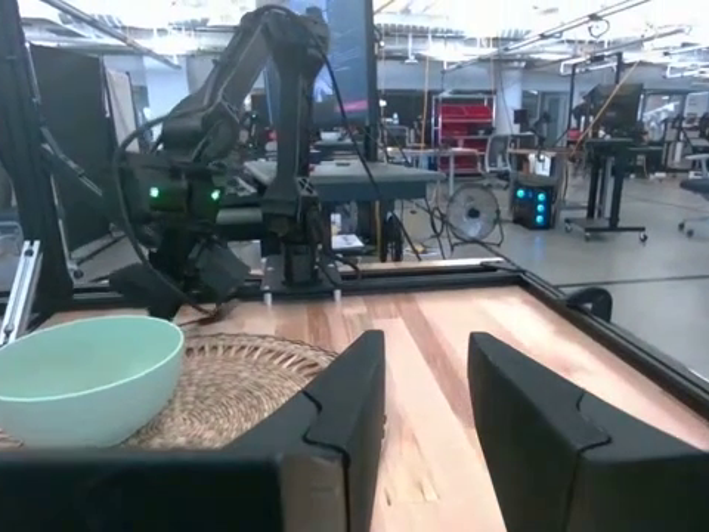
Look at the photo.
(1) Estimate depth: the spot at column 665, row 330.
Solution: 272.9cm
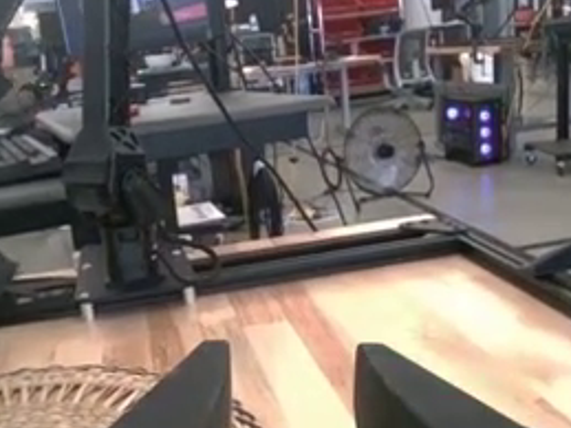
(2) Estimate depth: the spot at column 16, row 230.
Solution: 108.0cm
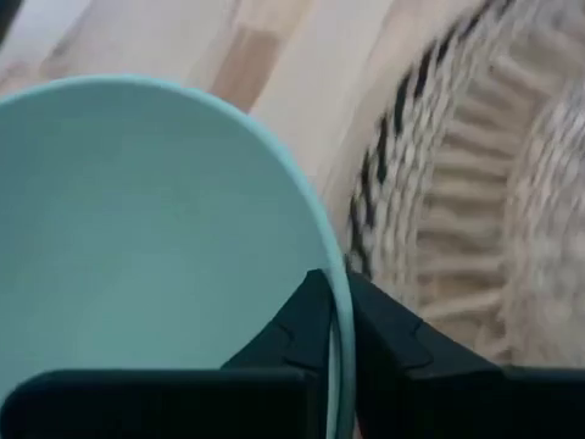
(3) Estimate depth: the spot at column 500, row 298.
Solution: 16.6cm
